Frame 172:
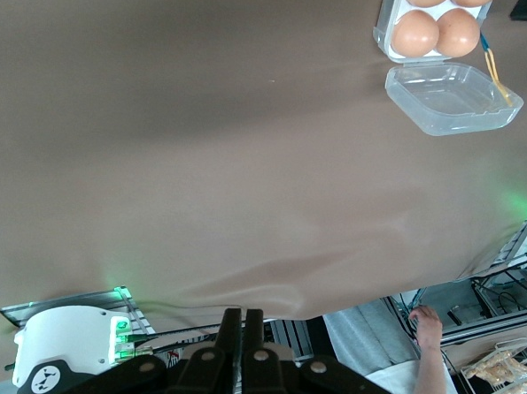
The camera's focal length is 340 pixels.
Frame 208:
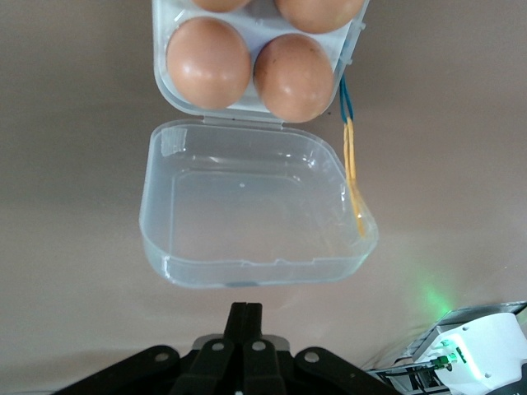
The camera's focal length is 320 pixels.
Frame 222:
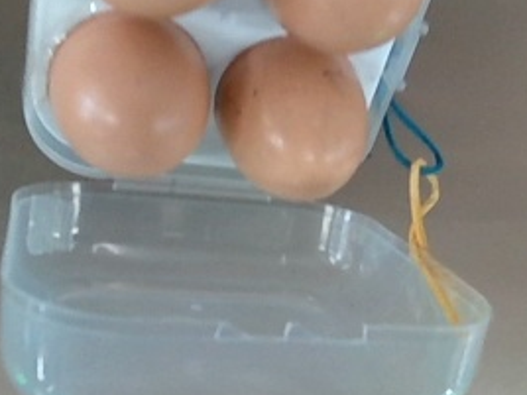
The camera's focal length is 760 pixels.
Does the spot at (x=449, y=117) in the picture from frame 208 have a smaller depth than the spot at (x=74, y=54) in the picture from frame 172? yes
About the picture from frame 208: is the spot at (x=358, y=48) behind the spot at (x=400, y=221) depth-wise no
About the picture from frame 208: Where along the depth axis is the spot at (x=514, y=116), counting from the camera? 27.4 cm
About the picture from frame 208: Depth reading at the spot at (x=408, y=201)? 32.8 cm
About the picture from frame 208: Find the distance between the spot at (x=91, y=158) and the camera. 22.9 cm
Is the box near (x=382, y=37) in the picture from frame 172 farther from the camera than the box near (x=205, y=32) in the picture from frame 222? yes
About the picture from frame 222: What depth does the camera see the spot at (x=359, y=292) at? 22.0 cm
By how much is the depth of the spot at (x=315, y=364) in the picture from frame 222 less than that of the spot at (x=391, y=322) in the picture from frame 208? 37.0 cm
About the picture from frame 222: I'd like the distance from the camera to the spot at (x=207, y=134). 21.4 cm
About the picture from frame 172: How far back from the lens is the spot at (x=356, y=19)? 35.3 cm
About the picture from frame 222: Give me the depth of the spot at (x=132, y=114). 18.8 cm
